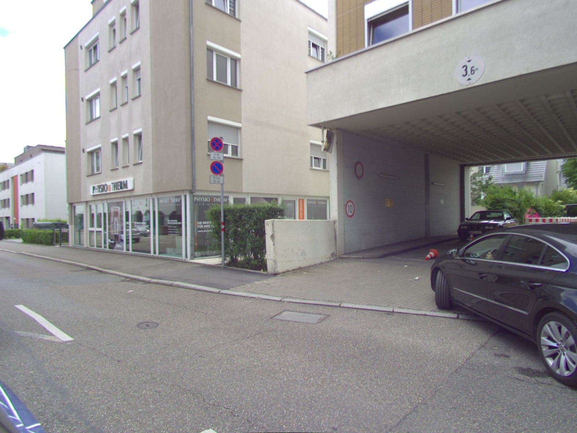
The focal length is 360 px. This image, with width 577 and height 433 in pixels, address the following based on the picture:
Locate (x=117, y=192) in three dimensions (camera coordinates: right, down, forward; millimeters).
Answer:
(-7966, -1083, 16749)

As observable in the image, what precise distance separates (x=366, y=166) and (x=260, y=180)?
16.0ft

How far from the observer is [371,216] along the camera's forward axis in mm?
12684

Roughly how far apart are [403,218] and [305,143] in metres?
6.07

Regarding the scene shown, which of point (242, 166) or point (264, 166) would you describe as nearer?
point (242, 166)

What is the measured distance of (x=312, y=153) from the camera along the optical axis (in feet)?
60.3

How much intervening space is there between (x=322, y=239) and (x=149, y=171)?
8.13m

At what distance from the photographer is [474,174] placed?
23761 mm

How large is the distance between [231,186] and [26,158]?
52174 mm

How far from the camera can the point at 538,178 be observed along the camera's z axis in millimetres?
39269

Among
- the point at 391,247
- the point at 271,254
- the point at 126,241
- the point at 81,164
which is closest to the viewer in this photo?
the point at 271,254

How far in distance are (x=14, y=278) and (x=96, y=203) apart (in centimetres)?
918

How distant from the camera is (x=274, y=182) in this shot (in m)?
16.0

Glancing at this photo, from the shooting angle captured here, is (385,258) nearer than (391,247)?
Yes

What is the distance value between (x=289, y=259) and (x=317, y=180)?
30.8 feet

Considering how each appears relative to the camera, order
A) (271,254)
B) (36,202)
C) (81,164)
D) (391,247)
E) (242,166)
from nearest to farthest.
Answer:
(271,254), (391,247), (242,166), (81,164), (36,202)

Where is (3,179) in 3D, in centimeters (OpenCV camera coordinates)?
(-4475, -561, 5668)

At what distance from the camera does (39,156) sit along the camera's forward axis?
157 ft

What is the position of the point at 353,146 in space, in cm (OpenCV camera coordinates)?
(215, -225, 1185)

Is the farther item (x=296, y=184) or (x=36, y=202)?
(x=36, y=202)

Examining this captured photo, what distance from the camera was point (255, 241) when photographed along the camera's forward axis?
9838mm

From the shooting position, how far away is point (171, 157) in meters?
13.4

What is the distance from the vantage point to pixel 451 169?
61.7 feet
